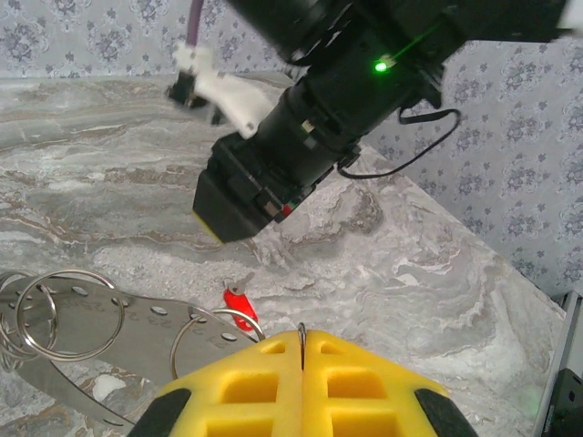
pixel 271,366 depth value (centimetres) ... 7.2
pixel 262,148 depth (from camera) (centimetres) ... 23.8
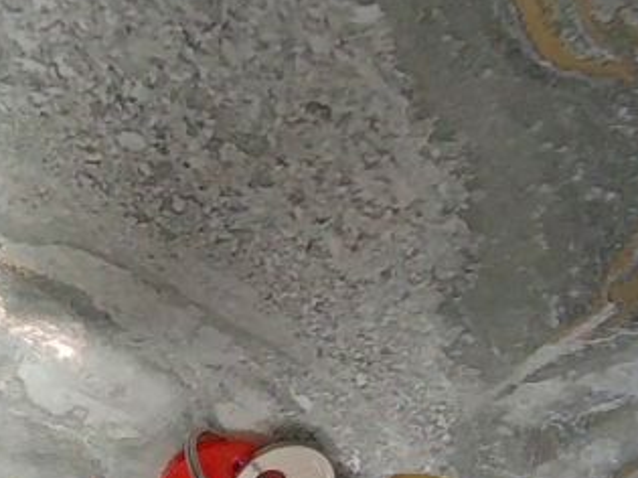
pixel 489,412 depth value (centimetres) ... 12.8
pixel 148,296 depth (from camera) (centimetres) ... 10.9
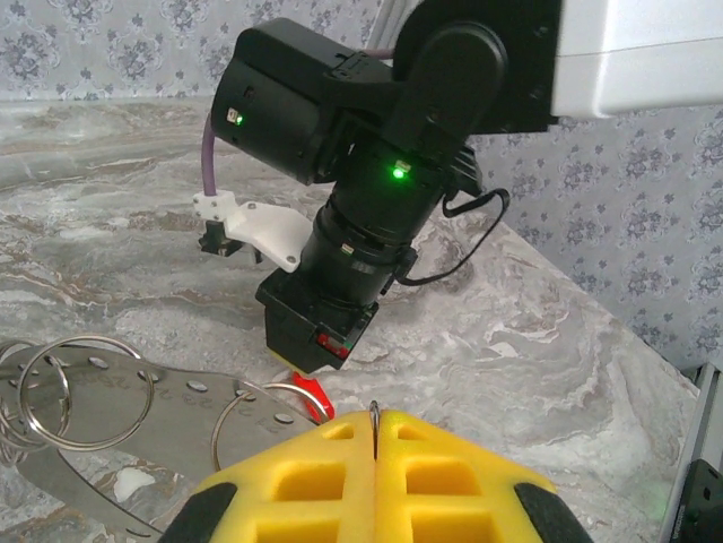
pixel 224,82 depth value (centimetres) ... 21.7
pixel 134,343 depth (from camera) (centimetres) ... 32.9
